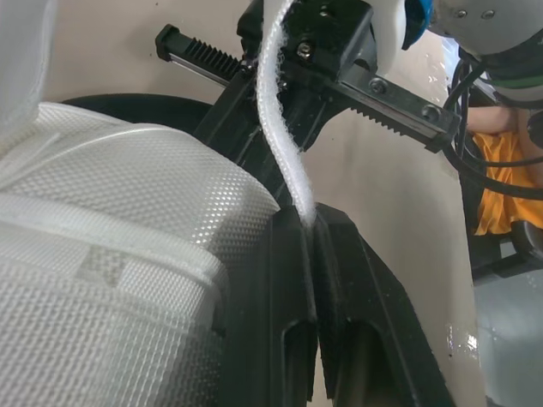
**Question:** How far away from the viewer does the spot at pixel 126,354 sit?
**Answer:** It's about 6.2 cm away.

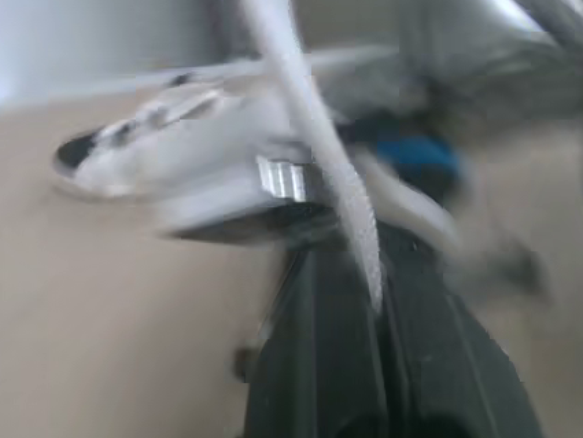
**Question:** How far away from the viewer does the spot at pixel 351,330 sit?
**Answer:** It's about 6.5 cm away.

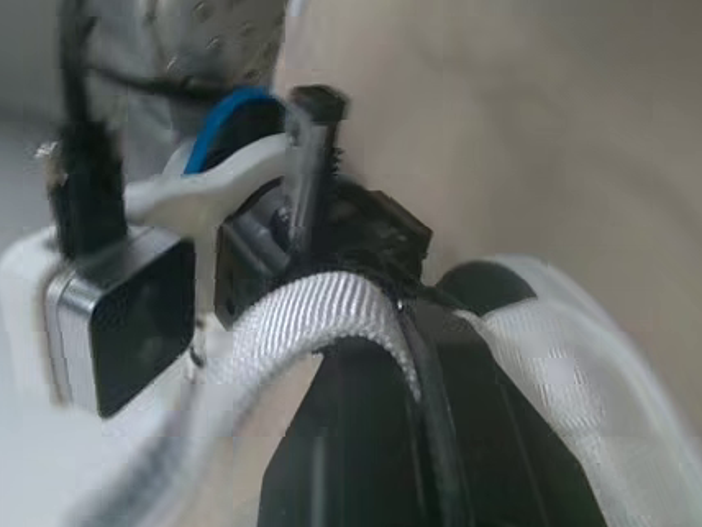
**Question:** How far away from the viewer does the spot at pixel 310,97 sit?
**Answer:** It's about 16.7 cm away.

